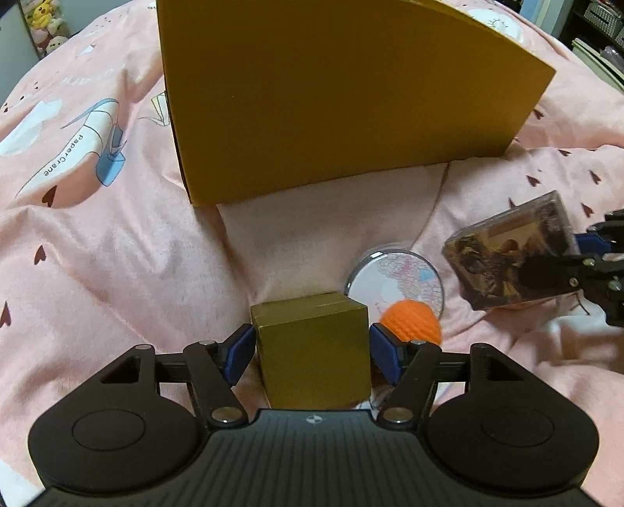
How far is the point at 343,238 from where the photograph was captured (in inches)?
7.21

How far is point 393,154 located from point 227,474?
0.190 metres

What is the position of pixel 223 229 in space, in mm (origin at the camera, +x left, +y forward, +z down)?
(54, 170, -19)

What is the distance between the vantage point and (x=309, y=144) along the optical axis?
0.484 feet

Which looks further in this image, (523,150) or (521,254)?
(523,150)

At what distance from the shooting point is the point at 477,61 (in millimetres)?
125

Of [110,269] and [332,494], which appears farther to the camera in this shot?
[110,269]

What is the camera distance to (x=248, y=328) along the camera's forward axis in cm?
13.5

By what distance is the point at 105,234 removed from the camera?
13.2cm

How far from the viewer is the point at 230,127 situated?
11.9 cm

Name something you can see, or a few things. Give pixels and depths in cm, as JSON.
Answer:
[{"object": "small gold box", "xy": [312, 351], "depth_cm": 14.1}]

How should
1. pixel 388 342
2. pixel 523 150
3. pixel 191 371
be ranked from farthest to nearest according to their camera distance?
pixel 523 150
pixel 388 342
pixel 191 371

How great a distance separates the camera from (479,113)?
0.169 m

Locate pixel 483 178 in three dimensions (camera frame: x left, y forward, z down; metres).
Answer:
(-0.134, 0.196, -0.065)

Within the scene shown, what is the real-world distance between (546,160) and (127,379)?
0.332 m

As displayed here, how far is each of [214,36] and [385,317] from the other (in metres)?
0.166

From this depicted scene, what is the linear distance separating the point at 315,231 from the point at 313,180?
0.103ft

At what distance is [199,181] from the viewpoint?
13.9cm
